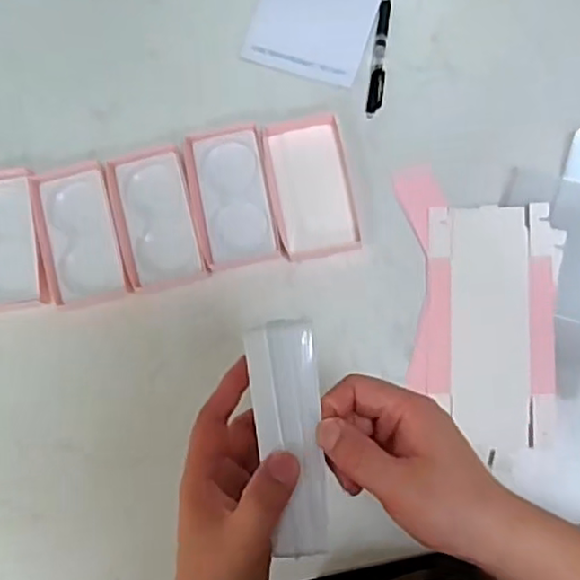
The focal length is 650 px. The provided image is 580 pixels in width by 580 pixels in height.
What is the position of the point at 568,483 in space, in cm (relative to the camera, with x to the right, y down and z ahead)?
(27.3, 18.9, 59.8)

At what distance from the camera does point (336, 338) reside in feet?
2.211

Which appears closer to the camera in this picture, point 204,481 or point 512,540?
point 512,540

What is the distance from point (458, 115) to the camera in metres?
0.703

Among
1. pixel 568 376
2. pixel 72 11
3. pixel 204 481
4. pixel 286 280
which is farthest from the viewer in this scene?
pixel 72 11

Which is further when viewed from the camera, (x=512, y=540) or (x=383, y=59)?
(x=383, y=59)

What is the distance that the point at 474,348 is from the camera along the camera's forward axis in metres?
0.643

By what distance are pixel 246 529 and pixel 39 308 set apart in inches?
17.38

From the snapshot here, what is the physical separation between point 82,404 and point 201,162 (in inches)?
11.22

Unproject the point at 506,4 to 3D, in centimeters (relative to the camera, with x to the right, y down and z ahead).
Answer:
(24.2, -31.1, 73.4)

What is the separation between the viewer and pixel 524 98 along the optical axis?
698 millimetres

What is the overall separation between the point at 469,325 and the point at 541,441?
0.442 ft

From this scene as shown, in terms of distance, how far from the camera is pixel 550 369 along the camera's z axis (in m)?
0.619

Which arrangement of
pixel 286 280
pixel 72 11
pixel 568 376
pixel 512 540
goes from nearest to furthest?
pixel 512 540, pixel 568 376, pixel 286 280, pixel 72 11

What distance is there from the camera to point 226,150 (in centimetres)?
71.3

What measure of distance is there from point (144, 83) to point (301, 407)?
1.702ft

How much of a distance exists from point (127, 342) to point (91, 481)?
0.153m

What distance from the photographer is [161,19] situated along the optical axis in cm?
74.6

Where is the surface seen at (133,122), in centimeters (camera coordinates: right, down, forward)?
(-17.1, -18.3, 76.6)

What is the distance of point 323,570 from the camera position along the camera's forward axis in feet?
2.042

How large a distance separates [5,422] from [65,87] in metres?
0.377

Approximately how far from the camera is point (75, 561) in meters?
0.682
